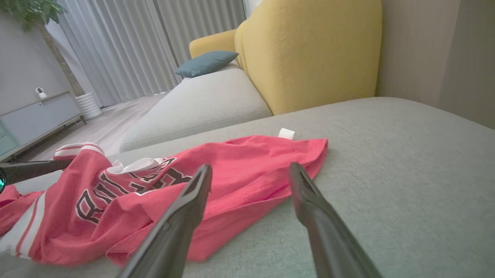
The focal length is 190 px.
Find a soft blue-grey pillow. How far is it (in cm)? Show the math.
Position in the image: (214, 60)
Edge pixels: (179, 75), (234, 52)
Apparent size = √((234 - 179)² + (75 - 52)²) = 60 px
Physical size ≈ 53.8 cm
Distance from the camera = focal length · physical size / apparent size = 190 · 53.8 / 60 = 170.4 cm
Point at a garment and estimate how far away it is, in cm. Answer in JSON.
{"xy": [88, 219], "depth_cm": 21.9}
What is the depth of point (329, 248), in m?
0.06
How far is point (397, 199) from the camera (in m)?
0.19
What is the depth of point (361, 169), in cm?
23.7
